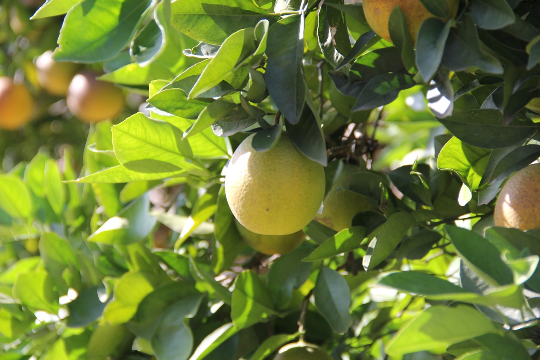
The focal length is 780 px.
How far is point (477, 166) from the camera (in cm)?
68.5
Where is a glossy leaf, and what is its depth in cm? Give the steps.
Location: (286, 67)
Edge pixels: (284, 19), (290, 123)
Span in the image = √((290 − 284)² + (123 − 19)²) = 104 px
Actual span ≈ 8.3 cm
Depth = focal length × actual span / span in the image = 780 × 8.3 / 104 = 62.3 cm
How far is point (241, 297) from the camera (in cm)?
78.0
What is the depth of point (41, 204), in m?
1.12
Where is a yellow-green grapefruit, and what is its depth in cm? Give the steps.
Location: (273, 188)
Edge pixels: (227, 169), (319, 205)
Span in the image = √((319 − 227)² + (205 − 169)²) = 99 px
Actual span ≈ 8.2 cm
Depth = focal length × actual span / span in the image = 780 × 8.2 / 99 = 64.6 cm
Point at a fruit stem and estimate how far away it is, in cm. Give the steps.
Location: (303, 315)
Edge pixels: (300, 340), (311, 288)
Span in the image = √((311 − 300)² + (340 − 288)²) = 53 px
Actual span ≈ 5.6 cm
Depth = focal length × actual span / span in the image = 780 × 5.6 / 53 = 82.4 cm
